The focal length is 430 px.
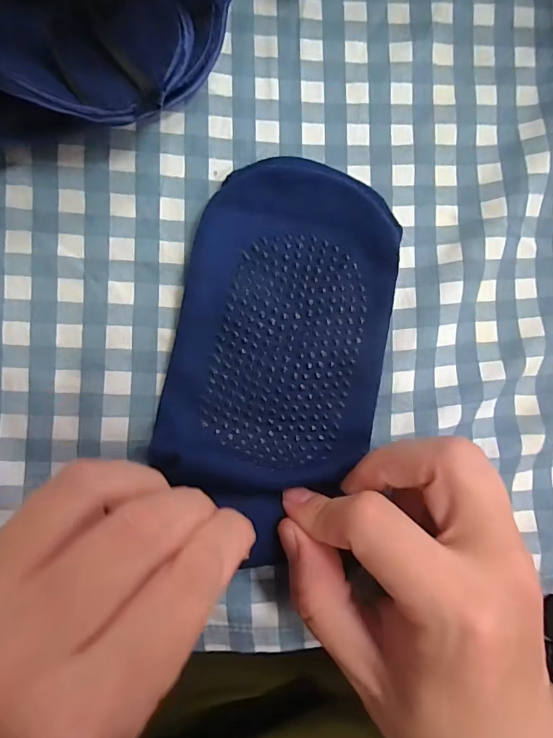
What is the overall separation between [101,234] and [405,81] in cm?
14.9

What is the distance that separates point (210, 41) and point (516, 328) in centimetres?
17.6

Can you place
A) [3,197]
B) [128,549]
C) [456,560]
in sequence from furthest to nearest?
1. [3,197]
2. [456,560]
3. [128,549]

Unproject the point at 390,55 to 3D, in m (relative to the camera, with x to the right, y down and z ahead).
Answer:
(0.051, -0.139, 0.192)

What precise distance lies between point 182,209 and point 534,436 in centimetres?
18.0

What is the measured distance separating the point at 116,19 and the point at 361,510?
0.653 feet

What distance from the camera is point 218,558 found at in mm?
120

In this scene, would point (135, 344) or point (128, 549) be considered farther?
point (135, 344)

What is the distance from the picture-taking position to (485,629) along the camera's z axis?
0.396 feet

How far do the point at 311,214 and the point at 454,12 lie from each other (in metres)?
0.119

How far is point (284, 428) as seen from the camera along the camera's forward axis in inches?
7.00

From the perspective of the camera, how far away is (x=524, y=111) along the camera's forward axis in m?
0.198

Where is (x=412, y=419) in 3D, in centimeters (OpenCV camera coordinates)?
(5.9, 2.2, 18.8)

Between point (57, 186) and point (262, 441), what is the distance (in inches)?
5.24

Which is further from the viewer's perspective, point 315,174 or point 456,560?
point 315,174

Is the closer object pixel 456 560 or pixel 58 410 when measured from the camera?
pixel 456 560

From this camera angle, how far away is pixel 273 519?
0.162m

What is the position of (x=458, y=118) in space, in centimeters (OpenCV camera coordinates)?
(8.2, -11.2, 19.4)

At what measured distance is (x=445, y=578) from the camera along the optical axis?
0.125m

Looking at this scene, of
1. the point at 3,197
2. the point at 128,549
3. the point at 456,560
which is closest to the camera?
the point at 128,549

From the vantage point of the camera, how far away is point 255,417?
17.7cm

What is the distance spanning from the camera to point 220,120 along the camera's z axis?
18.4 cm

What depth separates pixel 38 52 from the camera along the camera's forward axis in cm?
14.9
